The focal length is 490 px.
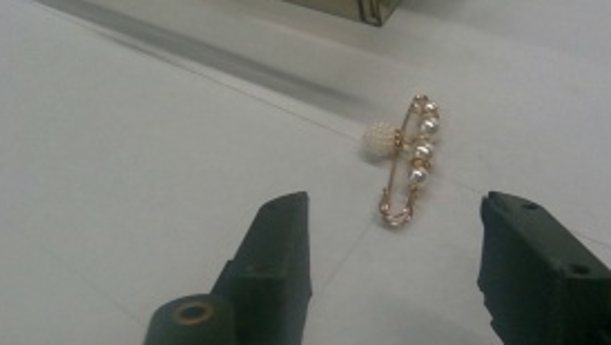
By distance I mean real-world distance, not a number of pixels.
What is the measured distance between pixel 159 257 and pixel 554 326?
130 mm

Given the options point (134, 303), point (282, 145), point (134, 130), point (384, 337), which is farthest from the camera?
point (134, 130)

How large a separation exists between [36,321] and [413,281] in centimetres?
12.1

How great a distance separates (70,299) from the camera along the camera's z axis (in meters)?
0.163

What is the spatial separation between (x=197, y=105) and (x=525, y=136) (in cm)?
12.9

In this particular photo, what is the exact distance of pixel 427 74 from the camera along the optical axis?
192mm

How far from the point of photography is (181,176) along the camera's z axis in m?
0.185

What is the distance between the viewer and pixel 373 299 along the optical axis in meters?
0.140

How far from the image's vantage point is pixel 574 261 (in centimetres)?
7.0

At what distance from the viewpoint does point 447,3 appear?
0.216 meters

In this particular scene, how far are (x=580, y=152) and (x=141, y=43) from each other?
19.7 cm

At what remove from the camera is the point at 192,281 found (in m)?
0.157

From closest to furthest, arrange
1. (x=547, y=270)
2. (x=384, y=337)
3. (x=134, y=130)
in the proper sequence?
(x=547, y=270)
(x=384, y=337)
(x=134, y=130)

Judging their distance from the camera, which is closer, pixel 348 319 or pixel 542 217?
pixel 542 217

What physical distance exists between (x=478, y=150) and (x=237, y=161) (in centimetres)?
8.7

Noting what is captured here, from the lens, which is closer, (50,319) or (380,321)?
(380,321)

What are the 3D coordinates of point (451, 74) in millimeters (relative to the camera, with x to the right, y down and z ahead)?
(58, -39, 189)

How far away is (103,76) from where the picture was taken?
0.230 metres

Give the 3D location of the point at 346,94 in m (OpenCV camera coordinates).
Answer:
(0.017, -0.031, 0.194)

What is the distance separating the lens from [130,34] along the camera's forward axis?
247mm

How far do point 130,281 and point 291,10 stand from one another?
0.143 m

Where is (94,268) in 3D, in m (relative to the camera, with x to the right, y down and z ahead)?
(-0.070, 0.033, 0.168)

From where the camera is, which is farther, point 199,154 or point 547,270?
point 199,154
